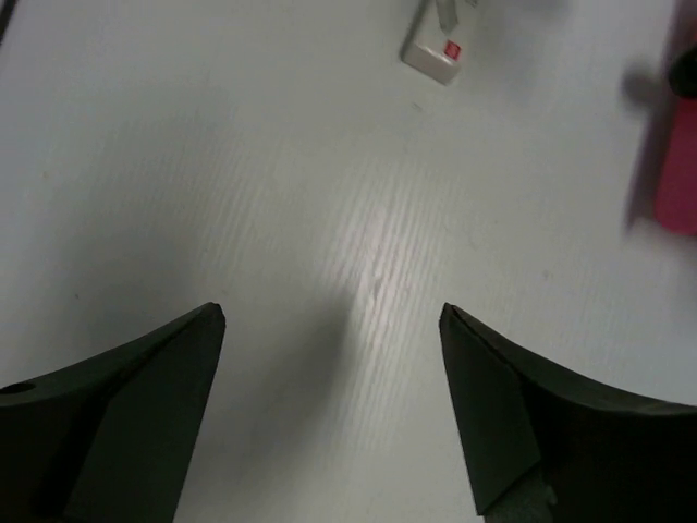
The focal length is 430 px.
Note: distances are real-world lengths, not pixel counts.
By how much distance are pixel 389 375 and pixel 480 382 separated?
12.3 cm

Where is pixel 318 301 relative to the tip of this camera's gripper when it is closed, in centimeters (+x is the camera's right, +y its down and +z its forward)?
(-1.0, 0.1, 7.4)

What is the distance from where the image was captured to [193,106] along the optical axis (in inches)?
8.51

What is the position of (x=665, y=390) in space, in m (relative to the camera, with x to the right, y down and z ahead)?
(0.194, 0.075, 0.258)

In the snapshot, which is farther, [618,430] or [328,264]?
[328,264]

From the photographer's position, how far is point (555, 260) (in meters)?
0.249

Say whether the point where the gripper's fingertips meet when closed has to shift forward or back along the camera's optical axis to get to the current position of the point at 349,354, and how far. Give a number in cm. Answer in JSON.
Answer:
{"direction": "forward", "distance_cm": 7.6}

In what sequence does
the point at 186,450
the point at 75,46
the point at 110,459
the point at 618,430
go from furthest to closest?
the point at 75,46, the point at 186,450, the point at 110,459, the point at 618,430

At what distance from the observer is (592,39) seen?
258mm

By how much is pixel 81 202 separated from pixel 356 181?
0.451 feet

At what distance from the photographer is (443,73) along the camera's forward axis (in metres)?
0.232

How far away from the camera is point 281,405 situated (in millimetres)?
219

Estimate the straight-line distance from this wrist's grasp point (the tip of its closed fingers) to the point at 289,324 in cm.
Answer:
7.6

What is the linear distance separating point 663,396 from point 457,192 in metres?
0.178

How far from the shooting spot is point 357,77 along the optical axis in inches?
9.12

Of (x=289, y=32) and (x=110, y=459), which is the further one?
(x=289, y=32)

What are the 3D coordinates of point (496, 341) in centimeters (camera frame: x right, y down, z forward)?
(3.8, 1.9, 11.0)

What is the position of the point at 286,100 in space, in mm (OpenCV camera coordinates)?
(-33, -88, 224)

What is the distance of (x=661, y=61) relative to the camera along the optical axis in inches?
10.48

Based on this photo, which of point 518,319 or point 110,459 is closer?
point 110,459

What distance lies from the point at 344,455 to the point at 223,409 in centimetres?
6.7

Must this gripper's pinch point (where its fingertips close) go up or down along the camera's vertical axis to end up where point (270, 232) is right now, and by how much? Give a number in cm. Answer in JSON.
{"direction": "up", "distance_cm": 3.5}

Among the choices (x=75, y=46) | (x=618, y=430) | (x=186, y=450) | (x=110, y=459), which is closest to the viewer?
(x=618, y=430)

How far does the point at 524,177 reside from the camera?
0.810 feet

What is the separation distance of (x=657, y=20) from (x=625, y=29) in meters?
0.024

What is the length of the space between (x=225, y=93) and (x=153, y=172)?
0.055 m

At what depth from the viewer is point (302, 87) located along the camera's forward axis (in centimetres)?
22.6
